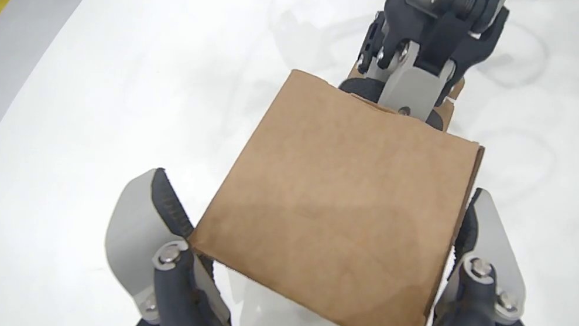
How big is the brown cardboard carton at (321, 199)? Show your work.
Real span ≈ 8.1 cm
Edge pixels: (235, 164), (448, 252)
Span in pixels = √((448 - 235)² + (252 - 164)²) = 230 px
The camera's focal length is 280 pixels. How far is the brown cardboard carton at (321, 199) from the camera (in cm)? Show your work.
Depth = focal length · real span / span in pixels = 280 · 8.1 / 230 = 9.9 cm
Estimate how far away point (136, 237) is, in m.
0.08
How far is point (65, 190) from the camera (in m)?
0.18
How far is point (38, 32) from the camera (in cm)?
106.5
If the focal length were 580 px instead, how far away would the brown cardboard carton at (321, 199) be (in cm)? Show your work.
Depth = focal length · real span / span in pixels = 580 · 8.1 / 230 = 20.4 cm
